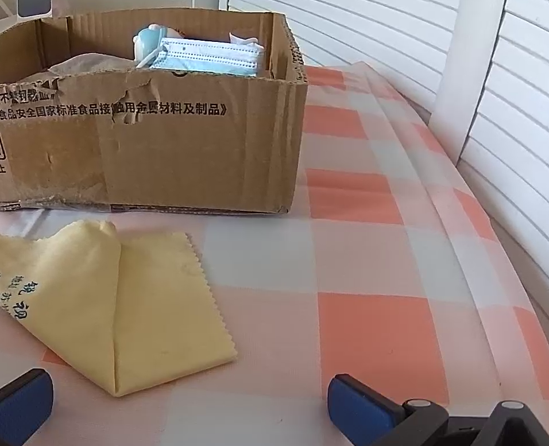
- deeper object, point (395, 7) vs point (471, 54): point (395, 7)
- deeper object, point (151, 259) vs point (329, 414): point (151, 259)
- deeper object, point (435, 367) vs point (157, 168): point (157, 168)
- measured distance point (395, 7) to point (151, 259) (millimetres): 445
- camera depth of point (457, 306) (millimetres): 200
